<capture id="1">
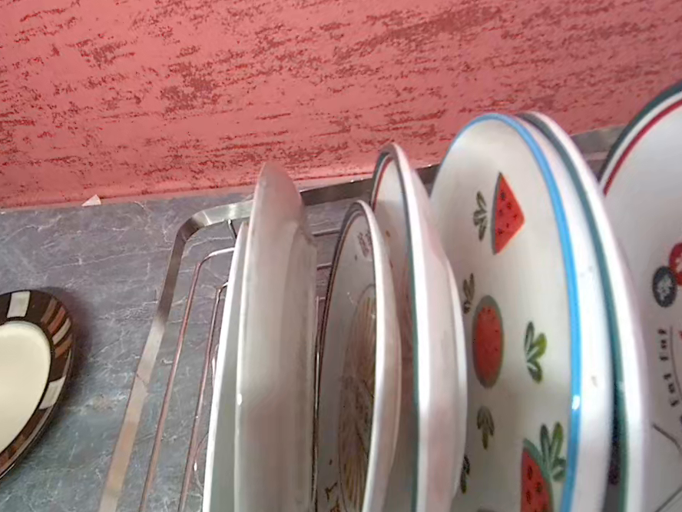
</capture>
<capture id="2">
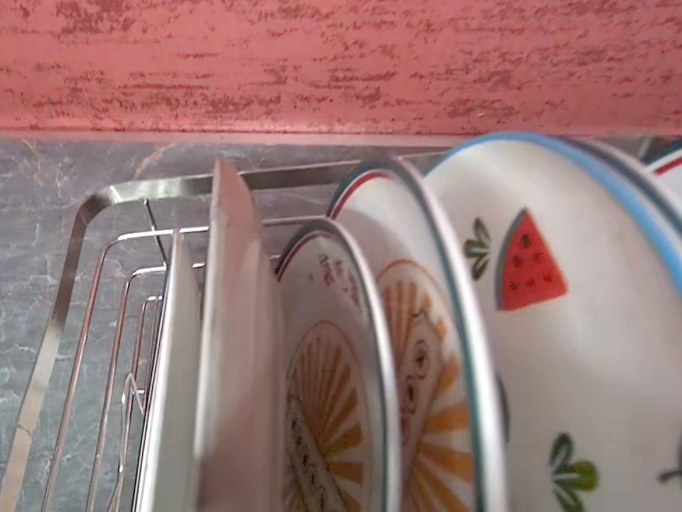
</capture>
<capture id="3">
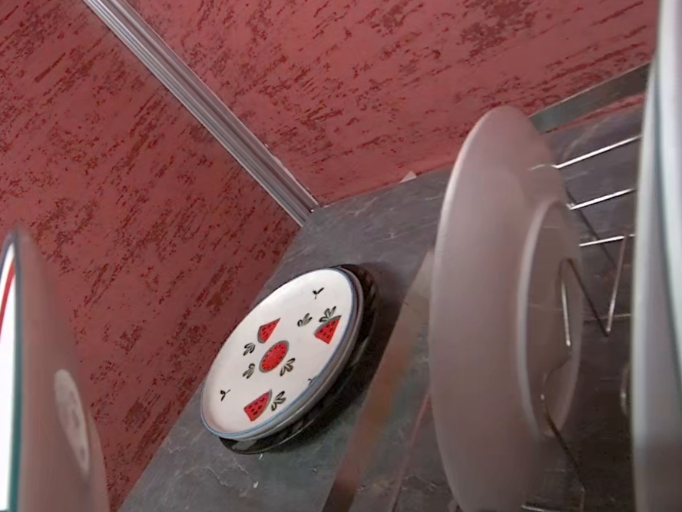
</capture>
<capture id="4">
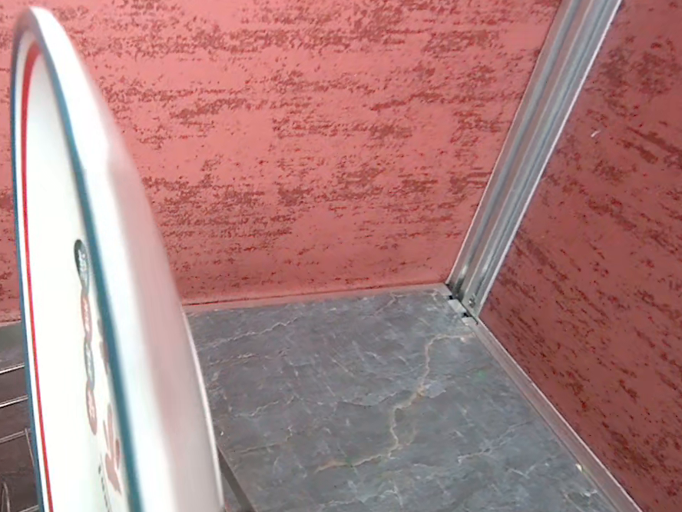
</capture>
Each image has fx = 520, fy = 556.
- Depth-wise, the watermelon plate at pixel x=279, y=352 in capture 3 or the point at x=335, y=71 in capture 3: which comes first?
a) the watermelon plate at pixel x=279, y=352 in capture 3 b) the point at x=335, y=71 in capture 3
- a) the watermelon plate at pixel x=279, y=352 in capture 3
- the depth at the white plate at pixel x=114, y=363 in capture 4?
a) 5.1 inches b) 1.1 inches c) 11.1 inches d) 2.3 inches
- d) 2.3 inches
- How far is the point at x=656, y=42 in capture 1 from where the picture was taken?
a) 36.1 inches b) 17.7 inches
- b) 17.7 inches
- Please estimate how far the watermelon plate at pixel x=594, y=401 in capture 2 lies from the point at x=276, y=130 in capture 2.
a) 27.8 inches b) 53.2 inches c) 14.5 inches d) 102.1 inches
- c) 14.5 inches
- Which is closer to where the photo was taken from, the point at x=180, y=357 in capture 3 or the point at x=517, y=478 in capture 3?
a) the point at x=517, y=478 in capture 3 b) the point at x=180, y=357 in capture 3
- a) the point at x=517, y=478 in capture 3
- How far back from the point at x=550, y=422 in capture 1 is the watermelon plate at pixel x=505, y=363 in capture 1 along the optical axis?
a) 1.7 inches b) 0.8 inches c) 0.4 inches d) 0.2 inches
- a) 1.7 inches
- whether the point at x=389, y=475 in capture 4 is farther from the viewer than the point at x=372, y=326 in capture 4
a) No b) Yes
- a) No
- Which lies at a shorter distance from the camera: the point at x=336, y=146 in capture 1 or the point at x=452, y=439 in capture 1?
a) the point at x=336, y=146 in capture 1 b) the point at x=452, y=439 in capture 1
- b) the point at x=452, y=439 in capture 1
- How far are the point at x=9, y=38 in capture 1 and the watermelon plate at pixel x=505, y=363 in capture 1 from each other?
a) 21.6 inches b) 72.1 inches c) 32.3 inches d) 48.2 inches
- a) 21.6 inches
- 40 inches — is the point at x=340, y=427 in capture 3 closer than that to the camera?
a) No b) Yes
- b) Yes
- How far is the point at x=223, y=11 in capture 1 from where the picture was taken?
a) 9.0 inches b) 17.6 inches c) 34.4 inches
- b) 17.6 inches
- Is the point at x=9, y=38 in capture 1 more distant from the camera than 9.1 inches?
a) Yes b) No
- a) Yes
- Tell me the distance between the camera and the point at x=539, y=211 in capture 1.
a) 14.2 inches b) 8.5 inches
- b) 8.5 inches
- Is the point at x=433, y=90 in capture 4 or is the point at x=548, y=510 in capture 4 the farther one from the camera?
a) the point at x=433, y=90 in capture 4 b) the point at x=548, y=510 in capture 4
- a) the point at x=433, y=90 in capture 4
